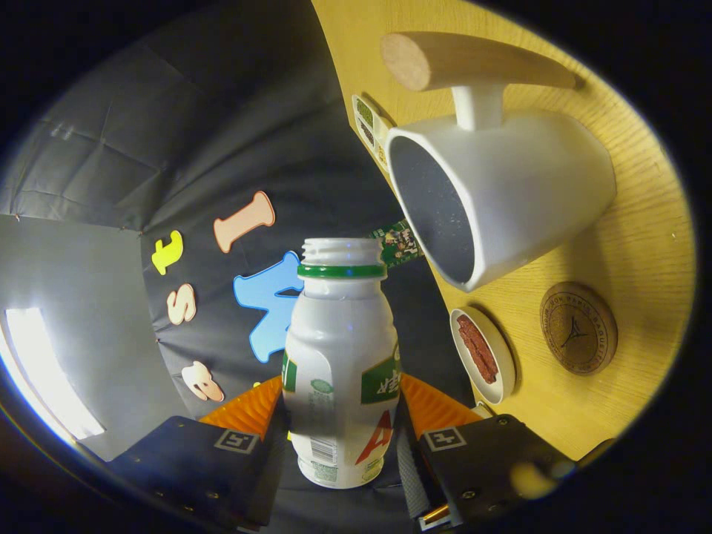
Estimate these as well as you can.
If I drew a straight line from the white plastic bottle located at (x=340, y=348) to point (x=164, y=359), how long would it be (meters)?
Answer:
About 1.319 m.
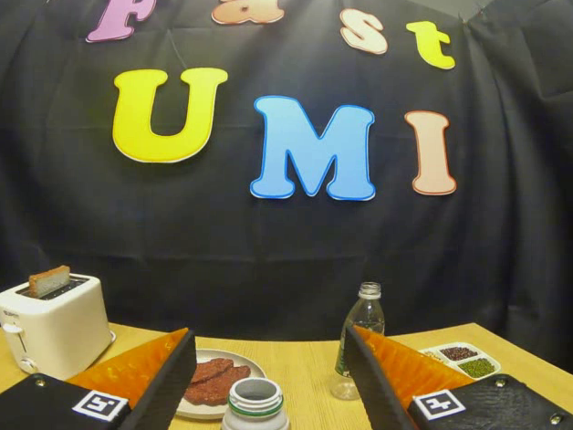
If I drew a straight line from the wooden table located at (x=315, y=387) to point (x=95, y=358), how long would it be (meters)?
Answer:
About 0.363 m.
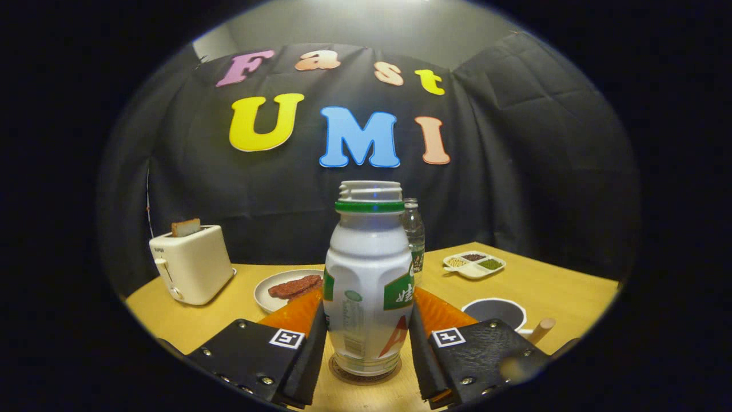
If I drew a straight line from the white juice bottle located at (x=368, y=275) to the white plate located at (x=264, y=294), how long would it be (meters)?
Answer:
About 0.306 m.
